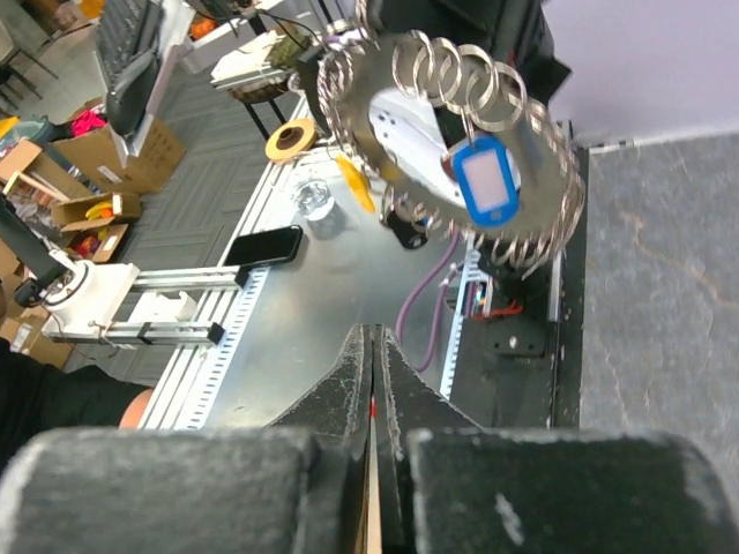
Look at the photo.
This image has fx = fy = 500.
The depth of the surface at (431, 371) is 61.5 cm.
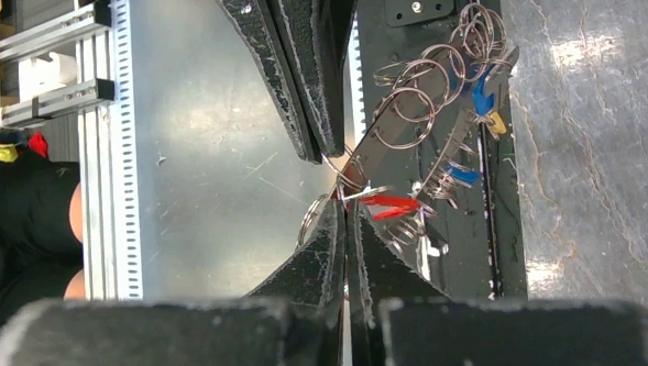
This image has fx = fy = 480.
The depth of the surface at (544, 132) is 39.9 cm.
